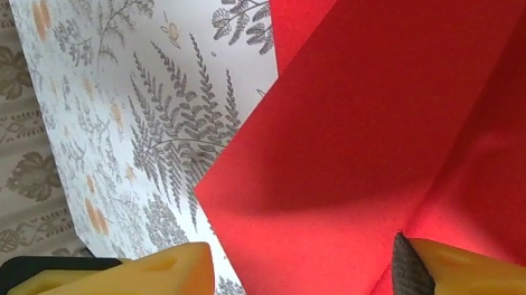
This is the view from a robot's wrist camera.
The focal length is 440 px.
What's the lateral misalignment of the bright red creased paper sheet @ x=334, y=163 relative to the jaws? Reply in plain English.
With respect to the gripper tips, the lateral displacement of the bright red creased paper sheet @ x=334, y=163 is 0.006 meters right.
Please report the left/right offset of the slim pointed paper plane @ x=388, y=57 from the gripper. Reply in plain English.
The side-to-side move that centers the gripper on the slim pointed paper plane @ x=388, y=57 is 0.016 meters right.
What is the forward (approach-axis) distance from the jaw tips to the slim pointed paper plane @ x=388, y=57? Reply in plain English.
Along the tool axis, the slim pointed paper plane @ x=388, y=57 sits beyond the tool tip by 0.010 meters.
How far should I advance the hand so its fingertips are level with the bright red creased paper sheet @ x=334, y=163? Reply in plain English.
Moving straight along its axis, the tool tip reaches the level of the bright red creased paper sheet @ x=334, y=163 after 0.011 meters.
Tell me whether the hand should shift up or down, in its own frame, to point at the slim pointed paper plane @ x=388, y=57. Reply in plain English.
For pointing at the slim pointed paper plane @ x=388, y=57, the required vertical shift in the gripper's frame is up.
